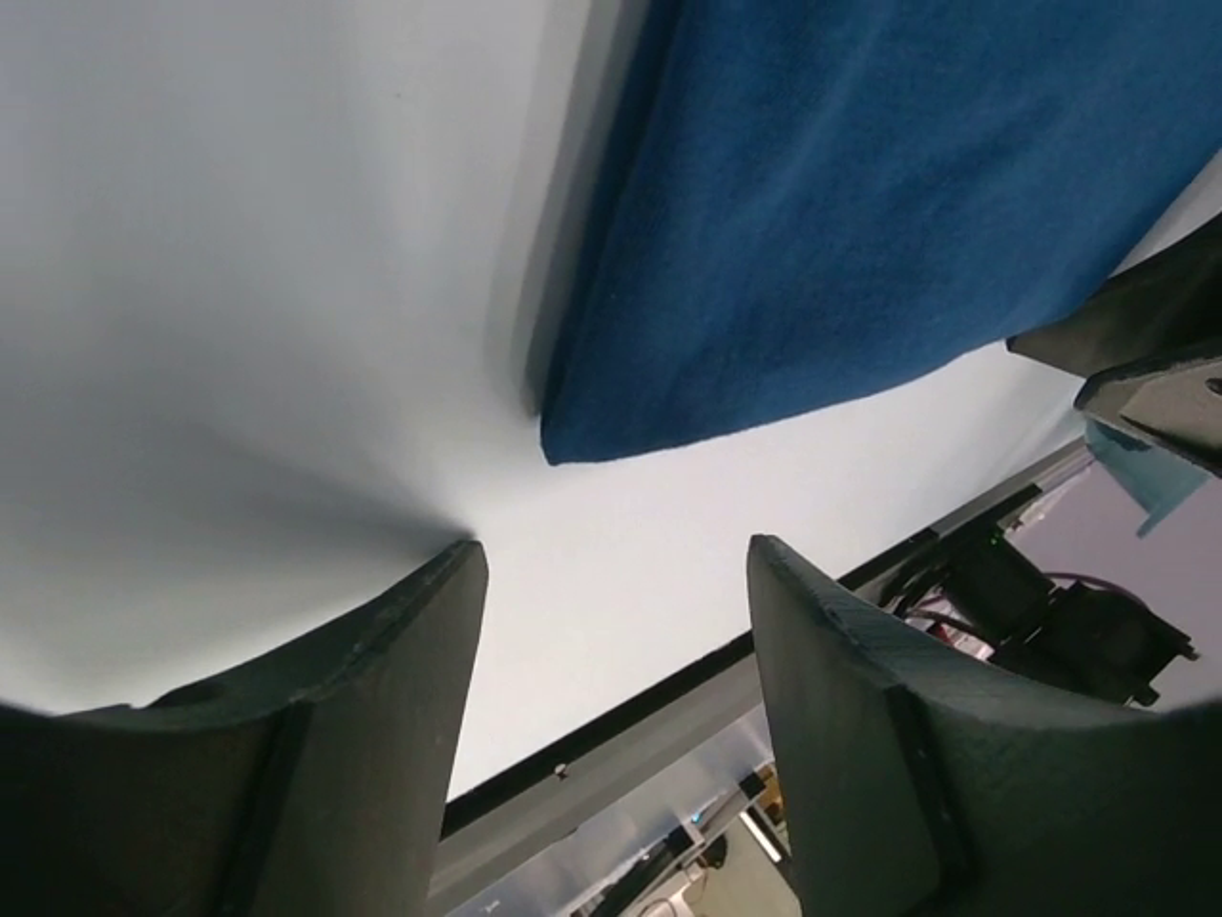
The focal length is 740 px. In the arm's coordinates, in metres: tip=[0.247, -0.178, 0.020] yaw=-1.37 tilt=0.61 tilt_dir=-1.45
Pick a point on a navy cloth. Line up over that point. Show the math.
Navy cloth: pixel (860, 211)
Where the gripper would land: (561, 497)
Error right in the image: about 0.062 m
Error up in the image: about 0.050 m
Image right, in the arm's axes = (cos(yaw), sin(yaw)) = (cos(-1.37), sin(-1.37)) = (0.199, -0.980)
Image up, in the arm's axes = (-sin(yaw), cos(yaw)) = (0.980, 0.199)
Move = error right * image right + error up * image up = 0.062 * (0.199, -0.980) + 0.050 * (0.980, 0.199) = (0.061, -0.051) m
New position = tip + move = (0.247, -0.178) + (0.061, -0.051) = (0.308, -0.229) m
Distance to move = sqrt(0.061^2 + (-0.051)^2) = 0.080 m
Lined up before moving (within 0.02 m)? 0.080 >= 0.02, so no
